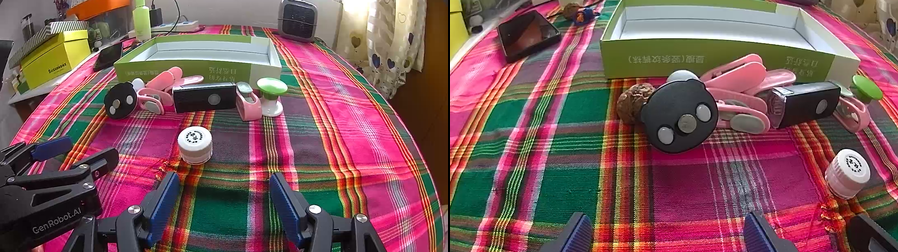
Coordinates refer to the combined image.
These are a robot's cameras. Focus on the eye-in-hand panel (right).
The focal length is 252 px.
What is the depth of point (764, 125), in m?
0.152
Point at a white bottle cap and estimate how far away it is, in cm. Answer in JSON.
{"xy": [848, 173], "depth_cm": 11.7}
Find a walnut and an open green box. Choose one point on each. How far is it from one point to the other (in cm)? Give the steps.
Walnut: pixel (630, 103), depth ≈ 15.3 cm
Open green box: pixel (708, 59), depth ≈ 18.8 cm
Gap across the image ≈ 7.0 cm
Depth gap = 18.8 - 15.3 = 3.5 cm
Distance = √(gap across the image² + depth gap²) = √(7.0² + 3.5²) = 7.8 cm
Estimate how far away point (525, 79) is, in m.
0.212
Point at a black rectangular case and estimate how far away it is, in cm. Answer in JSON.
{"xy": [805, 103], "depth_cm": 15.5}
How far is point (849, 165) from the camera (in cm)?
12.1
